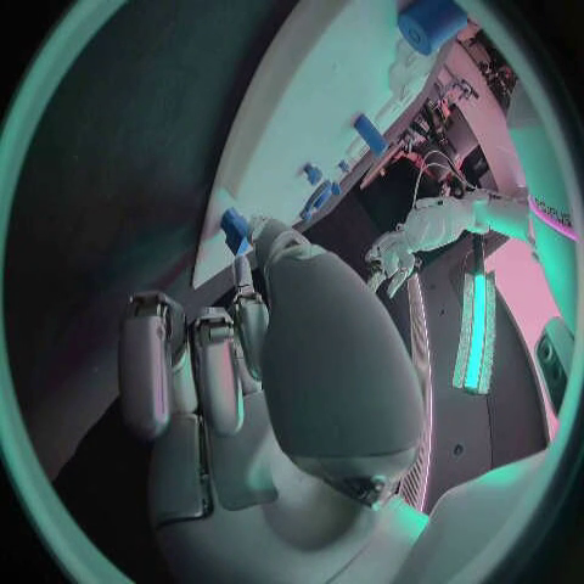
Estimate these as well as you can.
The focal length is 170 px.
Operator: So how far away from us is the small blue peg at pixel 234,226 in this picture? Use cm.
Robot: around 11.5 cm
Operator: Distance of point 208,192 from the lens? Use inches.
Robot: around 3.8 in
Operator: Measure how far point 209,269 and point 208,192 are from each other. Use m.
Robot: around 0.089 m
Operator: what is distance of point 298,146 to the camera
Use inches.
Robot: around 3.8 in
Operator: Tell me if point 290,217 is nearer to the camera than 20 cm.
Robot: no
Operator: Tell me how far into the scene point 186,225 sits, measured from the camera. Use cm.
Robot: around 10.1 cm
